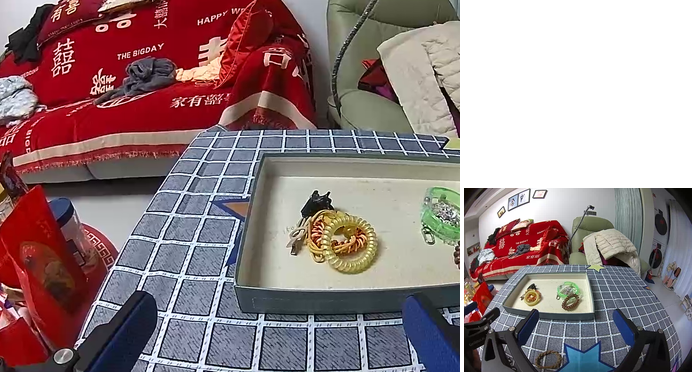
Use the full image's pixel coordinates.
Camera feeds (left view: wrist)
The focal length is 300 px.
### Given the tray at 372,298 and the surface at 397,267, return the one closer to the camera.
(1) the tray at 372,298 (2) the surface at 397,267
1

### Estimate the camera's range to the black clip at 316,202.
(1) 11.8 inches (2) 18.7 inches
1

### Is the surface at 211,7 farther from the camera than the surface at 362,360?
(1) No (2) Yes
2

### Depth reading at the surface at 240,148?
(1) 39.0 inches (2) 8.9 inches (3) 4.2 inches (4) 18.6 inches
4

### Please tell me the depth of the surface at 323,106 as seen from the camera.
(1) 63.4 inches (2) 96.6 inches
1

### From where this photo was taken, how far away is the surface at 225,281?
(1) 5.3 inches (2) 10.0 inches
2

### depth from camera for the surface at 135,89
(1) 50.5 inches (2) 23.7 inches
1

